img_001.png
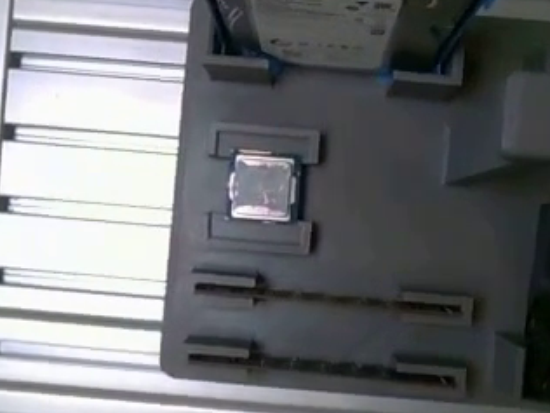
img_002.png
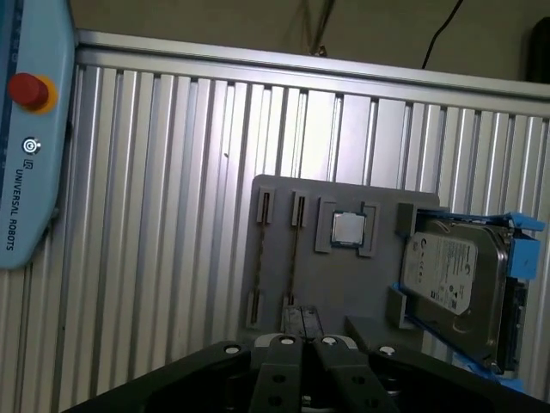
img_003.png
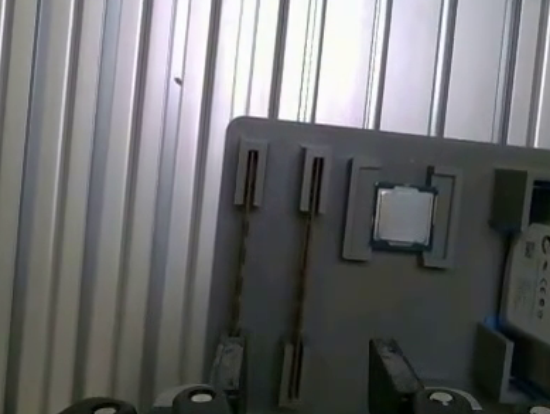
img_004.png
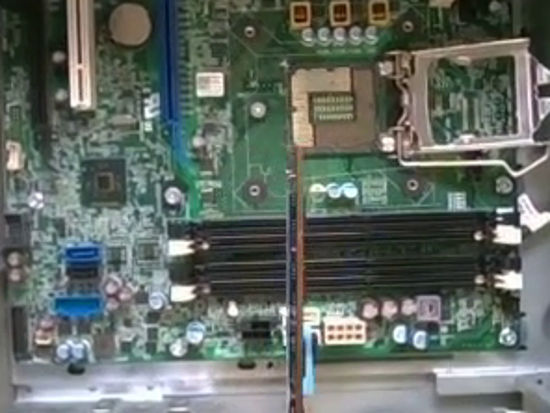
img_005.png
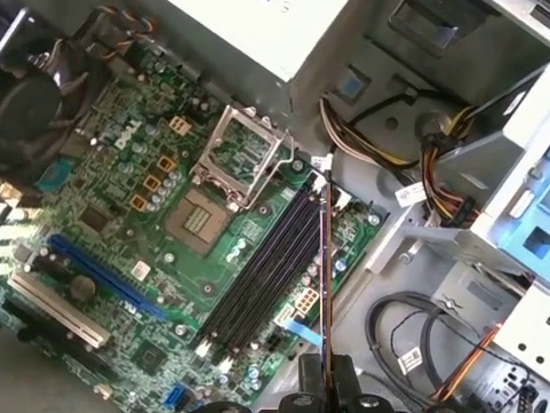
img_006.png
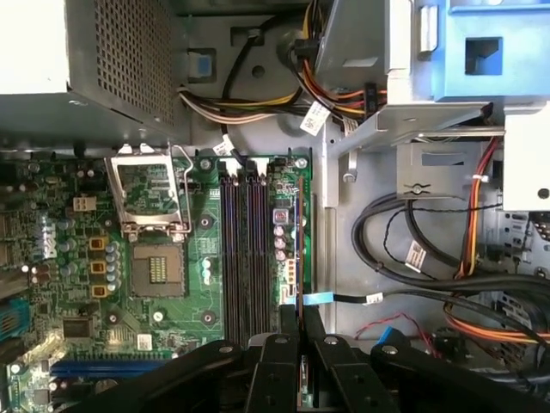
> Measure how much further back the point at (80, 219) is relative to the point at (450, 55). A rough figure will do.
About 16 centimetres
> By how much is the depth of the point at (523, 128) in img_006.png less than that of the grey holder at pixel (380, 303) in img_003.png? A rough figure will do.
23 centimetres
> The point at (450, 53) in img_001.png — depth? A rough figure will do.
About 33 centimetres
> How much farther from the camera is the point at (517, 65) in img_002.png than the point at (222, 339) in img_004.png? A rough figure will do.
68 centimetres
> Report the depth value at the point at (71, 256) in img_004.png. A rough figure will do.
About 34 centimetres
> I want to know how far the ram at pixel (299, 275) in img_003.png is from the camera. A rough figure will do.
About 33 centimetres
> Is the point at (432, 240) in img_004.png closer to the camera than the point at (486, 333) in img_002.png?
Nope
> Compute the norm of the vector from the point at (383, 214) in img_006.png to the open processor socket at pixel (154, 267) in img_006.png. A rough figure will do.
About 18 centimetres
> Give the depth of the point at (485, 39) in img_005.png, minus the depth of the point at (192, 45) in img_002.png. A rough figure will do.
-13 centimetres
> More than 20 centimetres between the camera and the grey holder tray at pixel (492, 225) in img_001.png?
Yep
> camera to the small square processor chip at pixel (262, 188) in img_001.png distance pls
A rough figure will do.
About 36 centimetres
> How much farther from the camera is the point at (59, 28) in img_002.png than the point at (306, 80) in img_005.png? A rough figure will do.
7 centimetres
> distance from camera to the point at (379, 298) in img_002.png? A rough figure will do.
About 37 centimetres
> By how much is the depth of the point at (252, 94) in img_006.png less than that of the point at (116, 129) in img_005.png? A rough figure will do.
10 centimetres
